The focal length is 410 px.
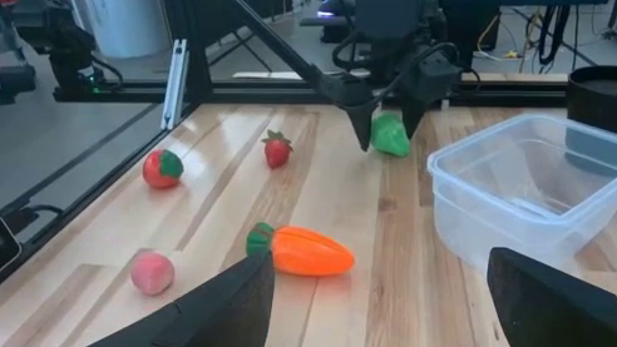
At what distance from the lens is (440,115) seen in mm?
617

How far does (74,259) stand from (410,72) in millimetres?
387

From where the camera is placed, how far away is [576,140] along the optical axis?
0.369 metres

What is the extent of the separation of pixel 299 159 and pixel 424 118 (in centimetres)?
21.5

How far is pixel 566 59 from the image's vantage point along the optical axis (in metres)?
3.266

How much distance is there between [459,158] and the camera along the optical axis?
347mm

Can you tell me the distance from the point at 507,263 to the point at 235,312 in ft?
0.204

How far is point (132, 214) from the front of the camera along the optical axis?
17.63 inches

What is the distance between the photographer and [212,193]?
18.57 inches

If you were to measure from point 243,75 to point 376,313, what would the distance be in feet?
1.948

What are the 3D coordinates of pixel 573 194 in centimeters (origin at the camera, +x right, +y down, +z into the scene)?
(26.2, 2.1, 38.3)

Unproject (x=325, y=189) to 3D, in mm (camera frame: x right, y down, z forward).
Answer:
(20, 19, 461)

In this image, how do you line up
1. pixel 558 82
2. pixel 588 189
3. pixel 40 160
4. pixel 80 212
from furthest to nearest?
pixel 40 160
pixel 558 82
pixel 80 212
pixel 588 189

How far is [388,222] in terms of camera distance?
40.0 cm

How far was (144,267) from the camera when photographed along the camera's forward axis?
0.337 meters

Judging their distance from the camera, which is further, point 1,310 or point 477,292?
point 1,310

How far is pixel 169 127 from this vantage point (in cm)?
64.3

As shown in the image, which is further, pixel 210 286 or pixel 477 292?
pixel 477 292

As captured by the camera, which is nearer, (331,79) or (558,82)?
(331,79)

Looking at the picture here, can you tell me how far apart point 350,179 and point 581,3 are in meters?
0.892

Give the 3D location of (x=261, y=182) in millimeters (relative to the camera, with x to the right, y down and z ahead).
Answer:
(-54, 11, 486)

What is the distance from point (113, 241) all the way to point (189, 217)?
7.4 centimetres

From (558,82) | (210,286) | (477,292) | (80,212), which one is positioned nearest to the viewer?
(210,286)
